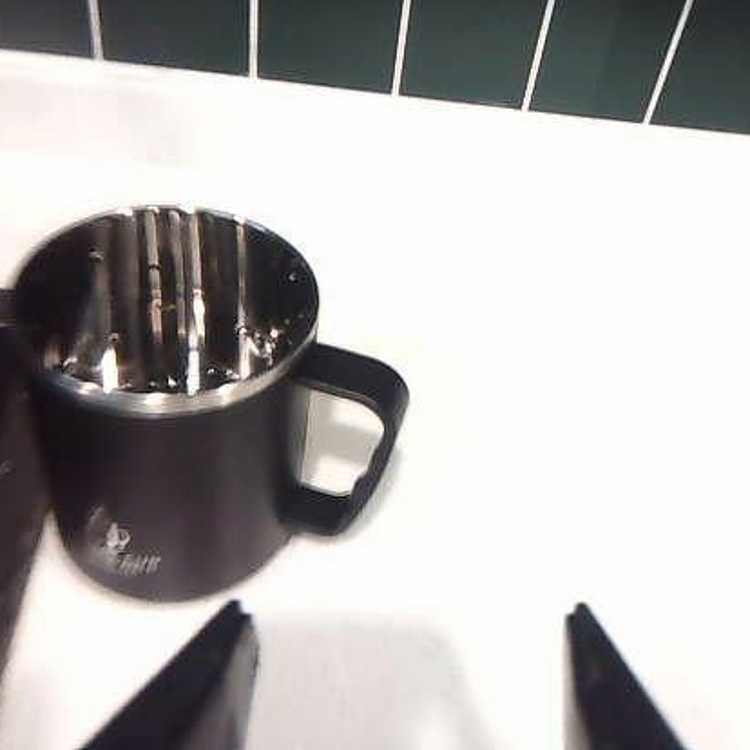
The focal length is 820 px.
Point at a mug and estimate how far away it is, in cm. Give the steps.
Location: (163, 319)
Edge pixels: (173, 206), (258, 568)
Apparent span = sqrt((258 - 173)^2 + (568 - 206)^2) = 372 px
True span ≈ 12.8 cm
Depth = focal length * true span / apparent span = 820 * 12.8 / 372 = 28.2 cm
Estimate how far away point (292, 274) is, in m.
0.265
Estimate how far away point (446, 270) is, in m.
0.450
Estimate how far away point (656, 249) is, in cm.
51.0
